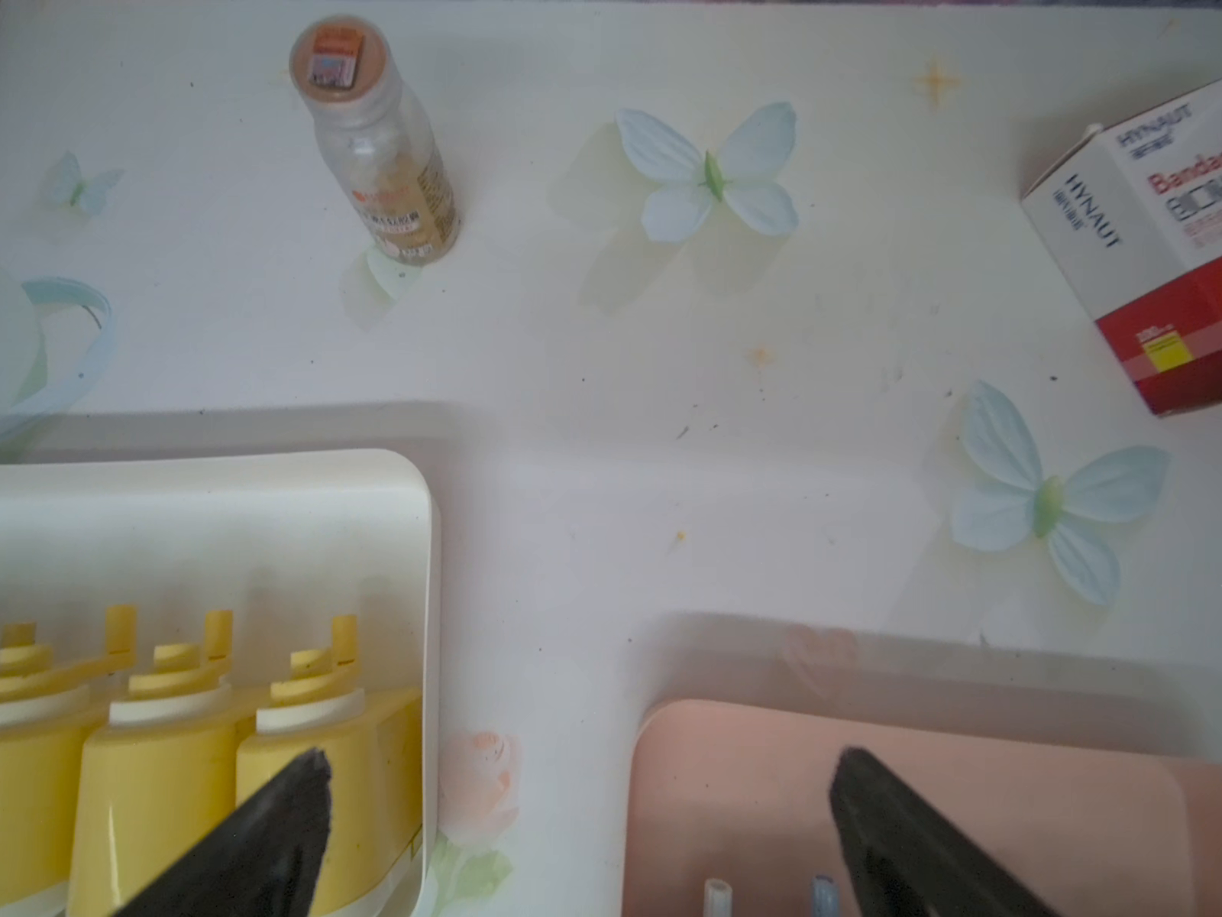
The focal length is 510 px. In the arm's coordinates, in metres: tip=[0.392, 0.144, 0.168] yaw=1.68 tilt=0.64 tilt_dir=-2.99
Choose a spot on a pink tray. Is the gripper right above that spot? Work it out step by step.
Pink tray: pixel (1121, 832)
Going straight down, the gripper lands at: (593, 650)
Error right in the picture: about 0.242 m
Error up in the picture: about -0.071 m
Picture right, in the arm's axes = (cos(yaw), sin(yaw)) = (cos(1.68), sin(1.68)) = (-0.109, 0.994)
Picture up, in the arm's axes = (-sin(yaw), cos(yaw)) = (-0.994, -0.109)
Move = error right * picture right + error up * picture up = 0.242 * (-0.109, 0.994) + (-0.071) * (-0.994, -0.109) = (0.044, 0.248) m
New position = tip + move = (0.392, 0.144) + (0.044, 0.248) = (0.436, 0.392) m
Distance to move = sqrt(0.044^2 + 0.248^2) = 0.252 m
Lined up (within 0.02 m)? 0.252 >= 0.02, so no
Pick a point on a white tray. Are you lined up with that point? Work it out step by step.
White tray: pixel (296, 539)
Going straight down, the gripper lands at: (593, 650)
Error right in the picture: about -0.152 m
Error up in the picture: about 0.049 m
Picture right, in the arm's axes = (cos(yaw), sin(yaw)) = (cos(1.68), sin(1.68)) = (-0.109, 0.994)
Picture up, in the arm's axes = (-sin(yaw), cos(yaw)) = (-0.994, -0.109)
Move = error right * picture right + error up * picture up = -0.152 * (-0.109, 0.994) + 0.049 * (-0.994, -0.109) = (-0.032, -0.156) m
New position = tip + move = (0.392, 0.144) + (-0.032, -0.156) = (0.360, -0.012) m
Distance to move = sqrt((-0.032)^2 + (-0.156)^2) = 0.159 m
Lined up (within 0.02 m)? 0.159 >= 0.02, so no
